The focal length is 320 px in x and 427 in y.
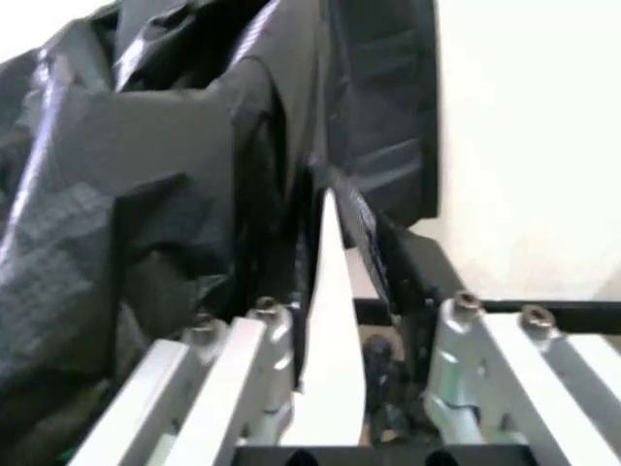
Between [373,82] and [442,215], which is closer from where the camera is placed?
[373,82]

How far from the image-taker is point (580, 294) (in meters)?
0.493

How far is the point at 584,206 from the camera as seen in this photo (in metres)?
0.425

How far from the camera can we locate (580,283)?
1.583 ft

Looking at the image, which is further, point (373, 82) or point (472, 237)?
point (472, 237)

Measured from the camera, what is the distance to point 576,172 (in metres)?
0.407

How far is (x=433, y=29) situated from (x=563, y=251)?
0.322 metres

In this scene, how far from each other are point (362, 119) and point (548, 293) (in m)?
0.385

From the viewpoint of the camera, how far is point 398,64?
14.84 inches

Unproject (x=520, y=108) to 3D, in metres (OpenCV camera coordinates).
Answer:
(0.267, -0.117, 0.389)

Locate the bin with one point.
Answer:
(331, 339)

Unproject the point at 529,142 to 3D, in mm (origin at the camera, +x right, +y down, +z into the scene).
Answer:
(289, -89, 405)

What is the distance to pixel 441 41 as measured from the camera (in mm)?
379

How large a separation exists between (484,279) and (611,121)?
225 mm

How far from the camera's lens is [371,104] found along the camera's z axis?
390 millimetres

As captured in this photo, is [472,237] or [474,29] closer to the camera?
[474,29]

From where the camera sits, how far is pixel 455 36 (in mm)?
373

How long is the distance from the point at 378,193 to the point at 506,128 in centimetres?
17.7
